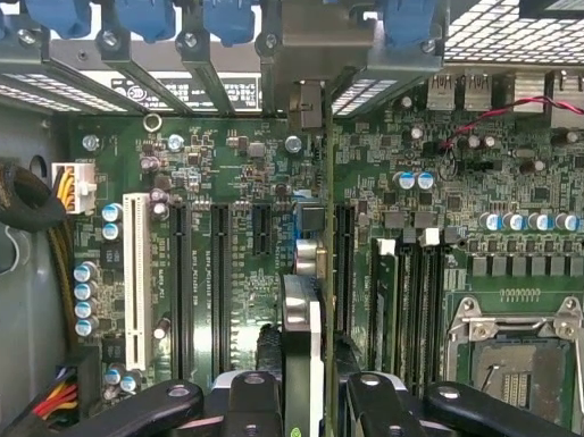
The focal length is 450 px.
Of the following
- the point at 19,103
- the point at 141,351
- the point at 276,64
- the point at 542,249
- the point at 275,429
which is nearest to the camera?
the point at 275,429

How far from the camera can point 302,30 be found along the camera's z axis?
0.11m

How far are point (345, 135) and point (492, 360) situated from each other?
0.465ft

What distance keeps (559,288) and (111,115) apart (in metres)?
0.25

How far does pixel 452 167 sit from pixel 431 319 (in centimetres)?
8.0

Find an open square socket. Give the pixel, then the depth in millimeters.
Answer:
(510,354), 240 millimeters

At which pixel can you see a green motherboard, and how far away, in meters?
(248,167), 0.223 meters

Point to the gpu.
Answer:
[303,316]

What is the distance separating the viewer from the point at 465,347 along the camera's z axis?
0.781ft

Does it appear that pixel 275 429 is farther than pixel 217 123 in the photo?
No

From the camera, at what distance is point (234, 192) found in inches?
8.82

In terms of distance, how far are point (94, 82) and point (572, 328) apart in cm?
25.4

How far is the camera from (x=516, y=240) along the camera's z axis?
23.5cm

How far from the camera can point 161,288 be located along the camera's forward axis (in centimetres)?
22.6

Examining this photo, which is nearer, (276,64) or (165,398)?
(165,398)

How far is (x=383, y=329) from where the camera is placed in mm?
233

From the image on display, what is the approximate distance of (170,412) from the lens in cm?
9.2

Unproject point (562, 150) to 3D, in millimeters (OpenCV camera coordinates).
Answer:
(141, -36, 232)

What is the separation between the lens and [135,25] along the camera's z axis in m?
0.10

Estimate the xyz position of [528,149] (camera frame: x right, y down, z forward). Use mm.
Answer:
(122, -36, 231)
